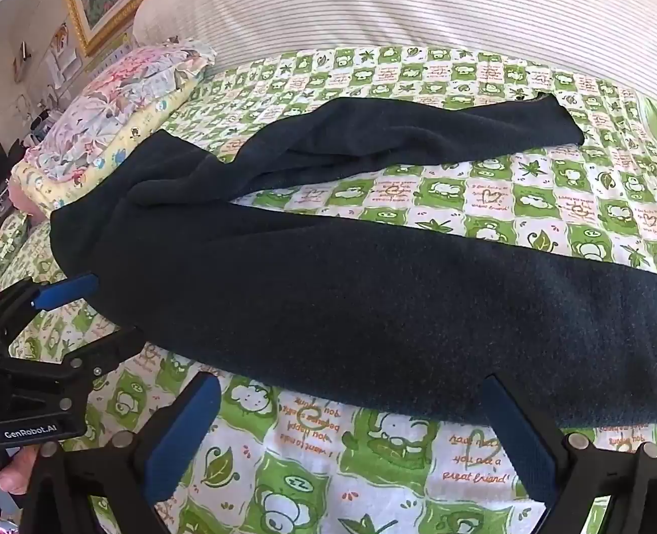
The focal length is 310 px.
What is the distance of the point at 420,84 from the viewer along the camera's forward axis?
38.9 cm

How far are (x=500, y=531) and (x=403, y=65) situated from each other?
0.554 m

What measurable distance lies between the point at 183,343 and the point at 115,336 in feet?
0.206

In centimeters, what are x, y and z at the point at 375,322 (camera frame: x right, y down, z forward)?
(2.5, 2.9, 16.3)

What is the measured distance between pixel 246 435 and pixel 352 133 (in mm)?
259

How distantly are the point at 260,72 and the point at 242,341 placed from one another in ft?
1.884

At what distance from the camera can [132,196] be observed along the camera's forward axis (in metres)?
0.342

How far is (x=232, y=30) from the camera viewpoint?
51.5 cm

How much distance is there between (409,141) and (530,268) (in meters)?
0.177

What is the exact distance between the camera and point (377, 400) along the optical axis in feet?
0.443

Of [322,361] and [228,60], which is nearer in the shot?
[322,361]

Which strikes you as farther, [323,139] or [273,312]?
[323,139]

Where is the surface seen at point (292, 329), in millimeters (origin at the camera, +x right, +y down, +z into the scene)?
(-21, 35, 175)

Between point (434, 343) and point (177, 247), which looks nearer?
point (434, 343)

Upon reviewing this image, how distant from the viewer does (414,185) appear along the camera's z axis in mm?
257

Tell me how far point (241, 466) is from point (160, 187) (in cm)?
29.8

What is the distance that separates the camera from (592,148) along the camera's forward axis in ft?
0.755

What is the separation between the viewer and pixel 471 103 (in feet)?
1.067

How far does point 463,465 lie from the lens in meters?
0.104

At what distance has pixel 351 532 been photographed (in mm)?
96

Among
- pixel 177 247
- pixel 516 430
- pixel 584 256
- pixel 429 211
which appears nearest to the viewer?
pixel 516 430

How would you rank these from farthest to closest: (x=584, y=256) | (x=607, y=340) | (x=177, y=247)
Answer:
(x=177, y=247) > (x=584, y=256) > (x=607, y=340)

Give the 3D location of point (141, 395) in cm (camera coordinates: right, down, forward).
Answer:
(-14.5, 9.4, 19.1)
